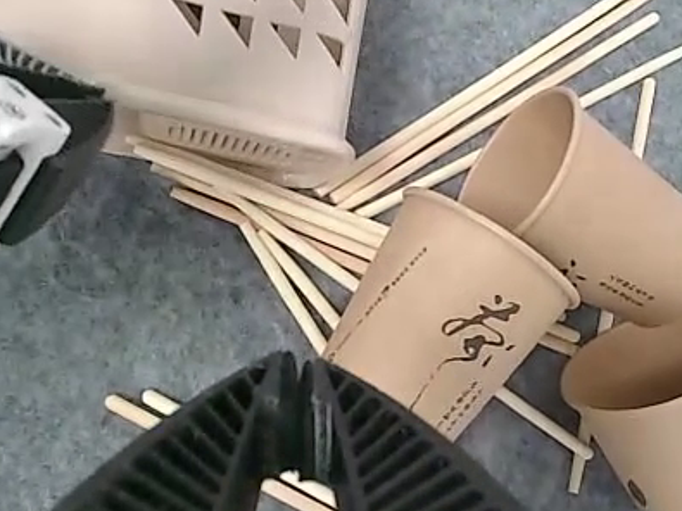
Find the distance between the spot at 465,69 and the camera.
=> Around 35.0 cm.
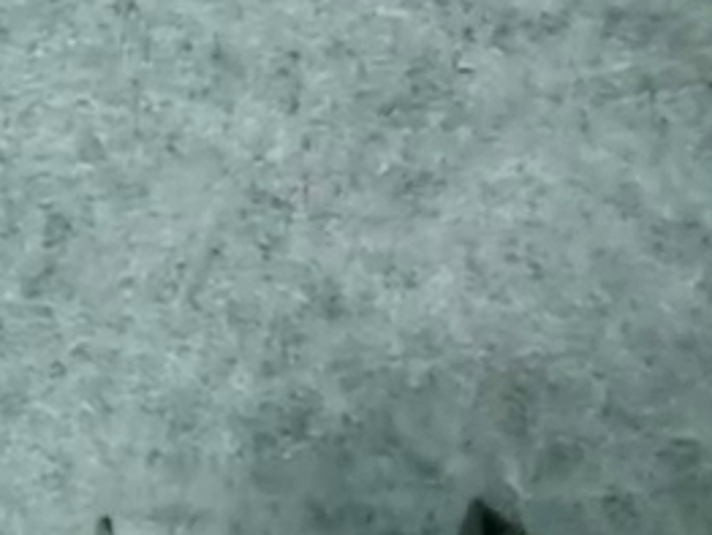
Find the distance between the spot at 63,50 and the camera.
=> Around 15.9 cm.
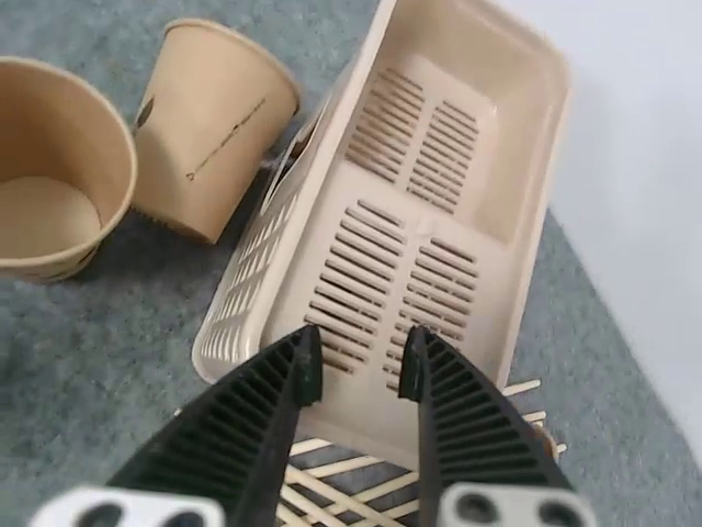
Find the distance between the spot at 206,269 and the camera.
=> Around 27.5 cm.
